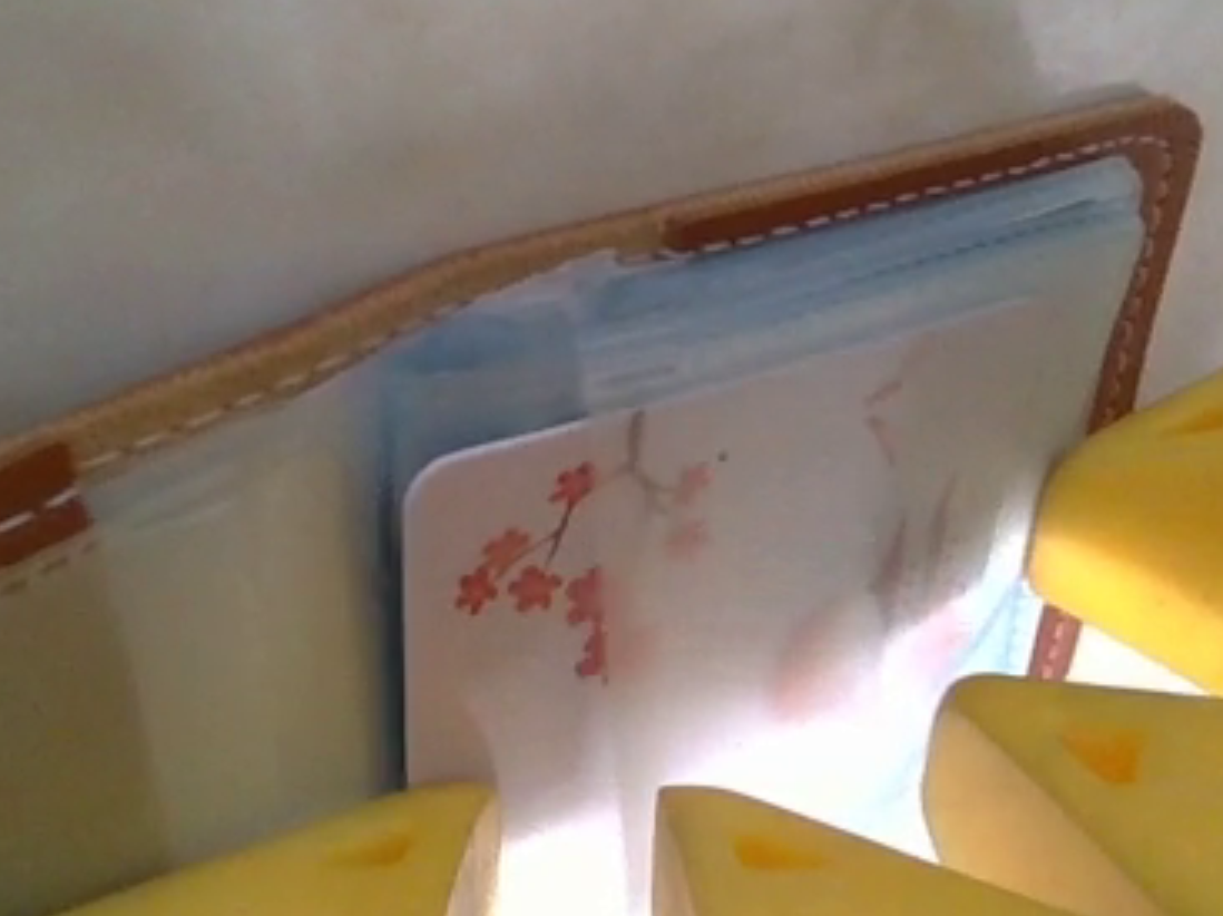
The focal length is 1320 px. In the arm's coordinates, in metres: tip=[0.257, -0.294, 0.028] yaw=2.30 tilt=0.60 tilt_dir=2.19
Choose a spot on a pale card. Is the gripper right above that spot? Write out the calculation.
Pale card: pixel (750, 556)
Spot straight below the gripper: (538, 807)
Offset right in the image ~ 0.019 m
Offset up in the image ~ 0.015 m
Image right, in the arm's axes = (cos(yaw), sin(yaw)) = (cos(2.30), sin(2.30)) = (-0.666, 0.746)
Image up, in the arm's axes = (-sin(yaw), cos(yaw)) = (-0.746, -0.666)
Move = offset right * image right + offset up * image up = 0.019 * (-0.666, 0.746) + 0.015 * (-0.746, -0.666) = (-0.024, 0.004) m
New position = tip + move = (0.257, -0.294) + (-0.024, 0.004) = (0.233, -0.290) m
Distance to move = sqrt((-0.024)**2 + 0.004**2) = 0.024 m
Lined up (within 0.02 m)? 0.024 >= 0.02, so no
